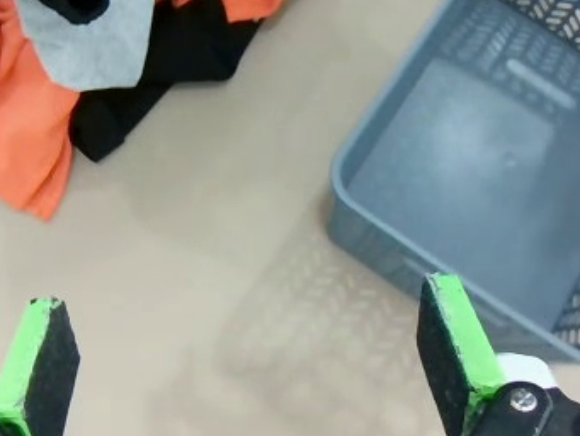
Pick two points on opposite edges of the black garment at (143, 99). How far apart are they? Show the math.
True span: about 16.1 cm
Edge pixels: (93, 160), (223, 6)
Span in the image = sqrt((223 - 93)^2 + (160 - 6)^2) = 202 px
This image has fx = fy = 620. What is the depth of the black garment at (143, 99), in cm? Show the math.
Distance = focal length * true span / span in the image = 620 * 16.1 / 202 = 49.4 cm
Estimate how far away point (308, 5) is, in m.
0.540
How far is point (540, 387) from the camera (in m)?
0.094
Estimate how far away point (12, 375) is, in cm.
10.3
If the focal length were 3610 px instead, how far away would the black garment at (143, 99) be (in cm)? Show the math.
Distance = focal length * true span / span in the image = 3610 * 16.1 / 202 = 287.7 cm
